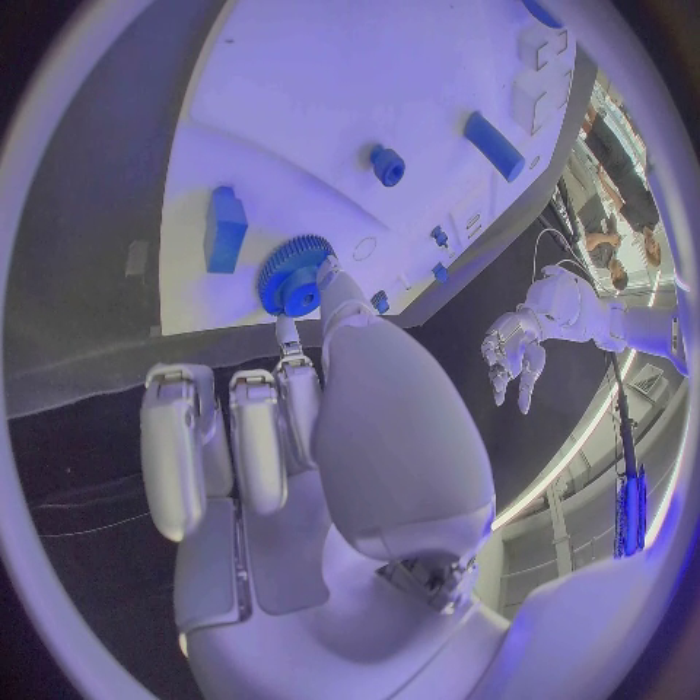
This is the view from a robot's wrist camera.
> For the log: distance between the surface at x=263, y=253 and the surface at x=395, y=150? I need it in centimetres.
8.8 cm.
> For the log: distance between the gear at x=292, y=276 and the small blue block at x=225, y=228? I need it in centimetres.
6.2 cm.
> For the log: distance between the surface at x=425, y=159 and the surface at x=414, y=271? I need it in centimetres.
18.2 cm.
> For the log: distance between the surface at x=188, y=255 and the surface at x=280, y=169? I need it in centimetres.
5.7 cm.
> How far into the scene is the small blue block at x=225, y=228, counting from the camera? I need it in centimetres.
5.7 cm.
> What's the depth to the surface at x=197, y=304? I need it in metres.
0.104 m.
